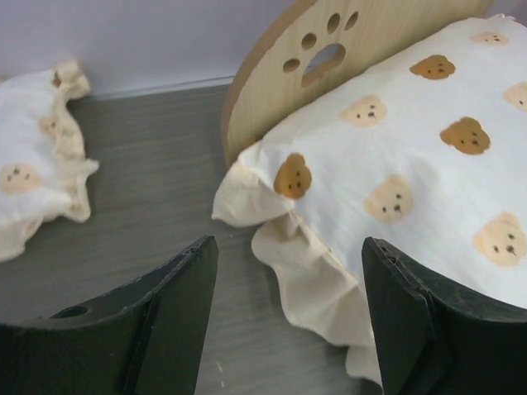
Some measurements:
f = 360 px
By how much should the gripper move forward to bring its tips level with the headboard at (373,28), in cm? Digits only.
24.1
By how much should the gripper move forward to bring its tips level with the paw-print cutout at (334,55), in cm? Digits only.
23.8
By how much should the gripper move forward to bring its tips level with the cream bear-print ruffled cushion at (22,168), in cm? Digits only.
18.2
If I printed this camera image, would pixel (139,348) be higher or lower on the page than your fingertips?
lower
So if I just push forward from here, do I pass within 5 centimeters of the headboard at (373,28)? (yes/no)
no
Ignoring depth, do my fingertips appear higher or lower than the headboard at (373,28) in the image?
lower
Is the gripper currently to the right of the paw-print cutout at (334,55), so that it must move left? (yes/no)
no
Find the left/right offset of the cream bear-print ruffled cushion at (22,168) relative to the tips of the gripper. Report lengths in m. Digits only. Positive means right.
-0.289
